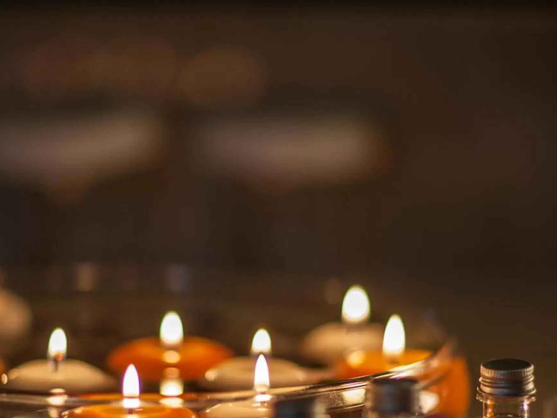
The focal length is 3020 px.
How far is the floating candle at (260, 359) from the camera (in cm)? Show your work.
Endpoints: (200, 384), (308, 369)
Actual size ≈ 3.9 cm
Size in pixels = √((308 − 200)² + (384 − 369)²) = 109 px
Distance = focal length × actual size / size in pixels = 3020 × 3.9 / 109 = 108.1 cm
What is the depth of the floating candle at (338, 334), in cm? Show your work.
Endpoints: (366, 291), (308, 357)
Actual size ≈ 3.4 cm
Size in pixels = √((366 − 308)² + (357 − 291)²) = 88 px
Distance = focal length × actual size / size in pixels = 3020 × 3.4 / 88 = 116.7 cm
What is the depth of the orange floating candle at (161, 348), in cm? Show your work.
Endpoints: (106, 363), (231, 352)
Actual size ≈ 4.7 cm
Size in pixels = √((231 − 106)² + (363 − 352)²) = 125 px
Distance = focal length × actual size / size in pixels = 3020 × 4.7 / 125 = 113.6 cm
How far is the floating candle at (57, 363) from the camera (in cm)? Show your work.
Endpoints: (4, 383), (115, 382)
Actual size ≈ 4.0 cm
Size in pixels = √((115 − 4)² + (383 − 382)²) = 111 px
Distance = focal length × actual size / size in pixels = 3020 × 4.0 / 111 = 108.8 cm
